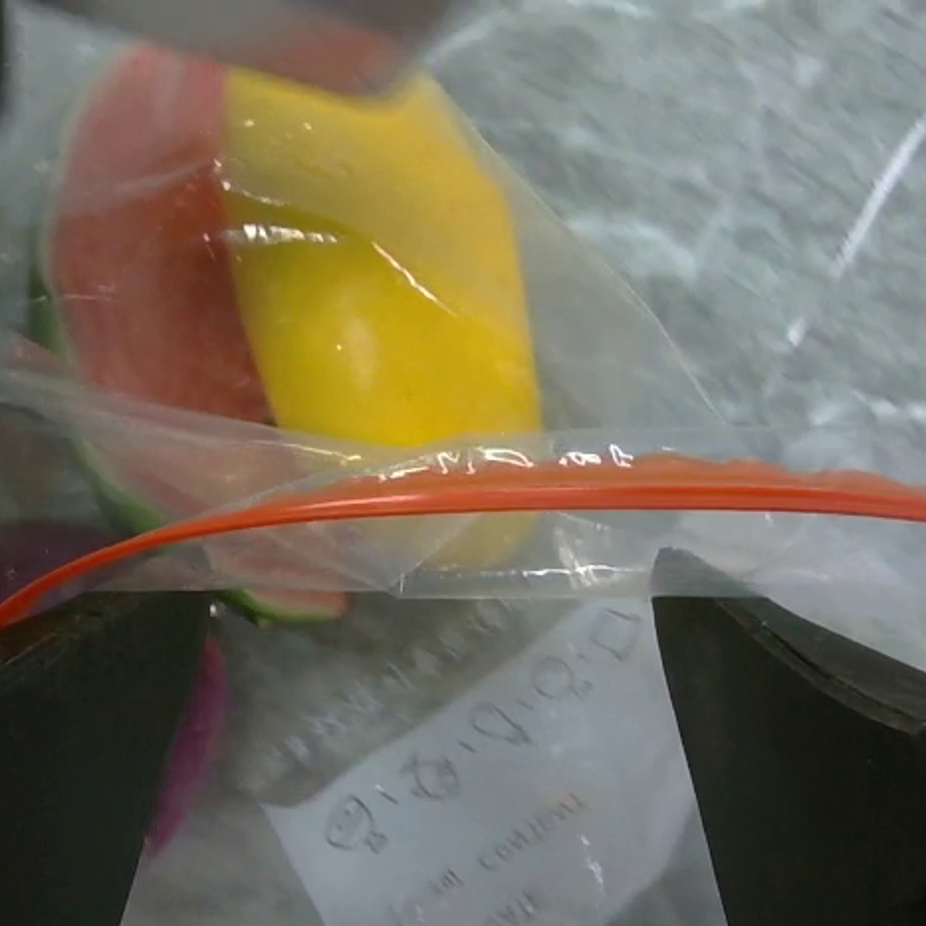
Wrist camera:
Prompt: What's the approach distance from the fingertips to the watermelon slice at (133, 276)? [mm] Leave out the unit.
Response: 54

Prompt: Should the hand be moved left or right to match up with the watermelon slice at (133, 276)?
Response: left

